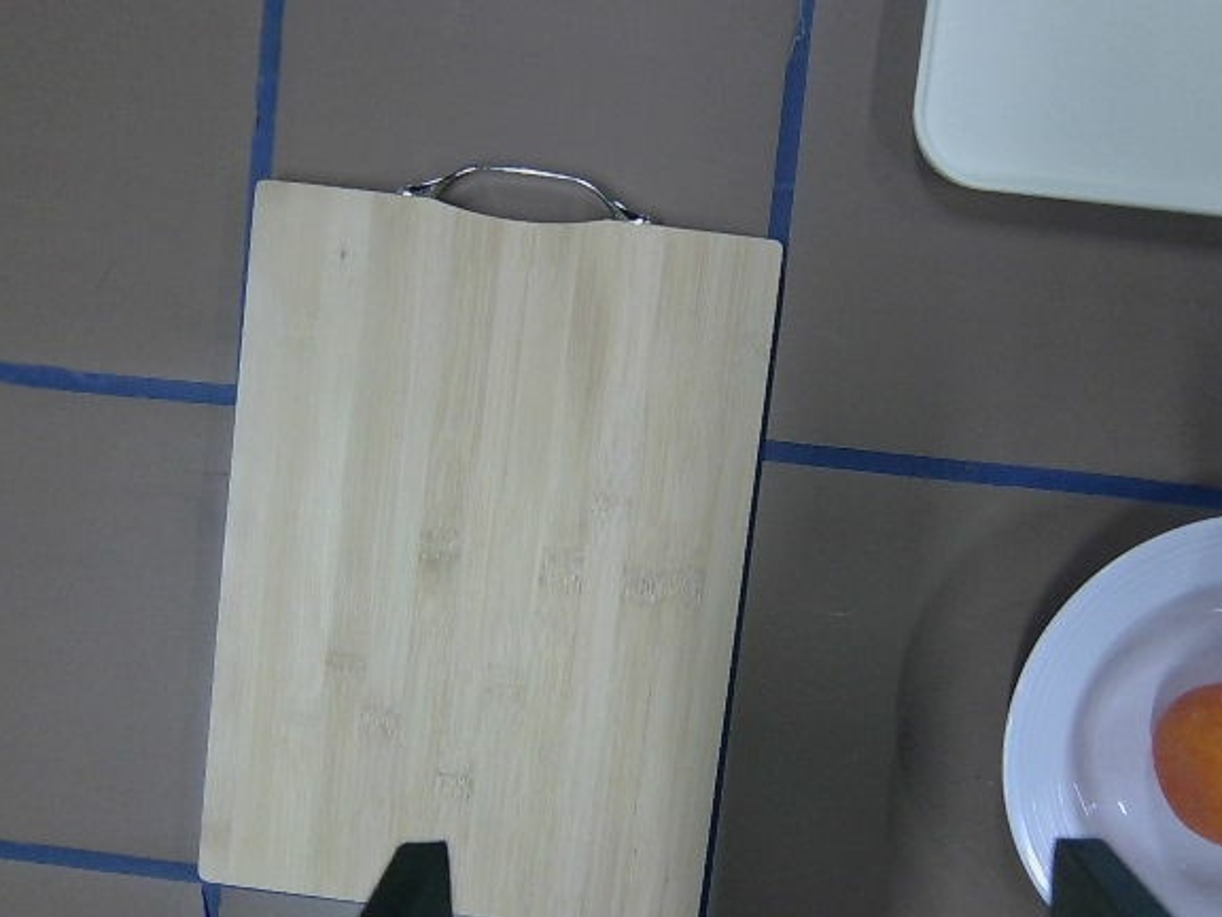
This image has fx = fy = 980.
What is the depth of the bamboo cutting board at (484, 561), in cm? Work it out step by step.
Actual size ≈ 24.2 cm
Edge pixels: (228, 531), (737, 591)
Size in pixels = √((737 − 228)² + (591 − 531)²) = 513 px
Distance from the camera = focal length × actual size ÷ size in pixels = 980 × 24.2 ÷ 513 = 46.2 cm
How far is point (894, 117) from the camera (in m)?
0.451
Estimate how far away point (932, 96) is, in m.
0.446
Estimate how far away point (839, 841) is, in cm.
48.3
